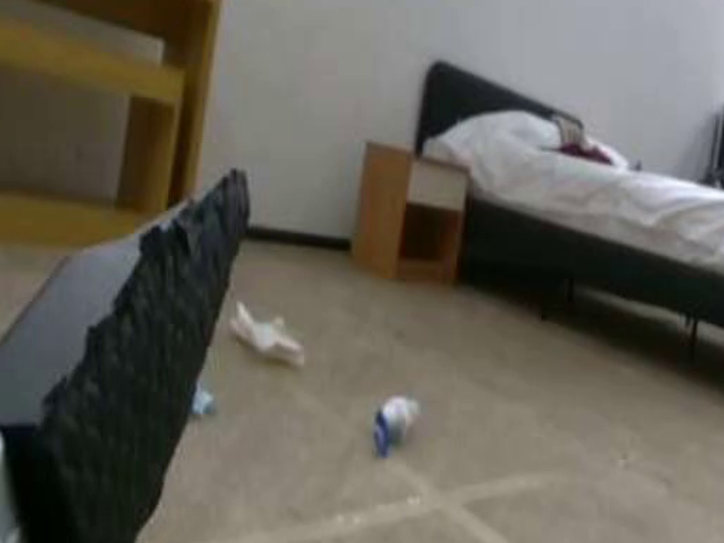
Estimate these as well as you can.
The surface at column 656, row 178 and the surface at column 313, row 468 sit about 197 cm from each other.
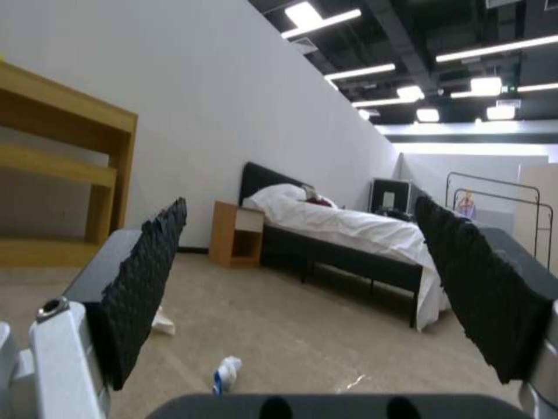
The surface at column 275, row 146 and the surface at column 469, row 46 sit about 468 cm from each other.
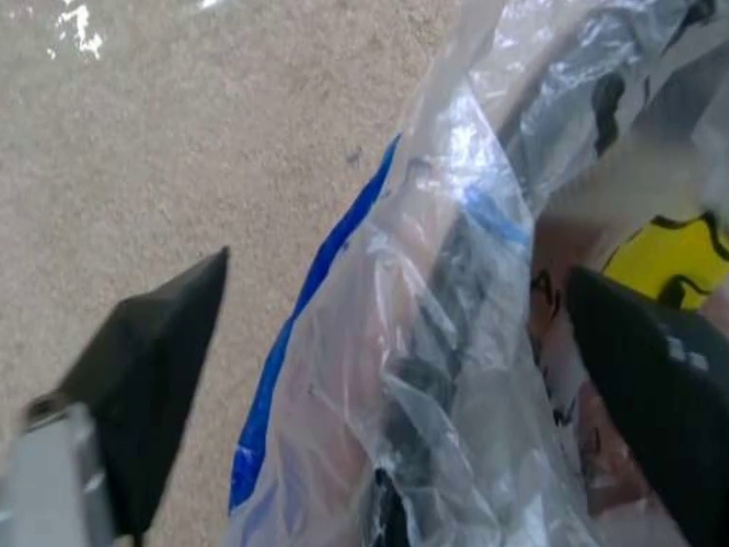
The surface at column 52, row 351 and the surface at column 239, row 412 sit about 12 cm from each other.
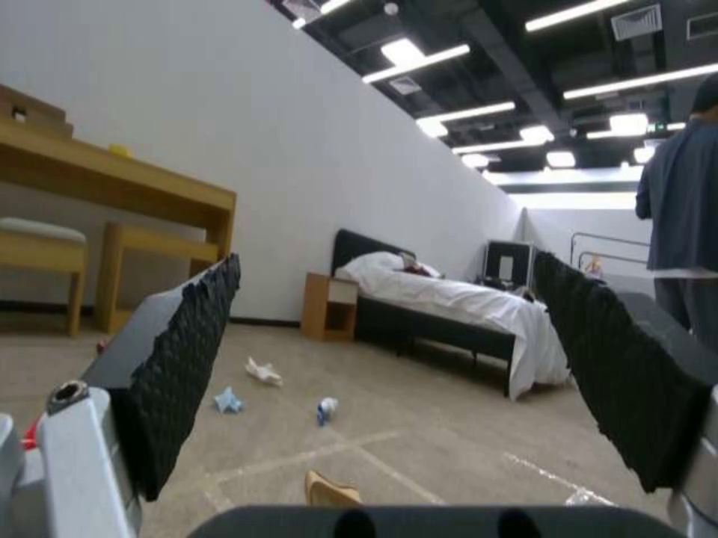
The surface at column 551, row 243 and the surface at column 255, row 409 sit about 670 cm from each other.
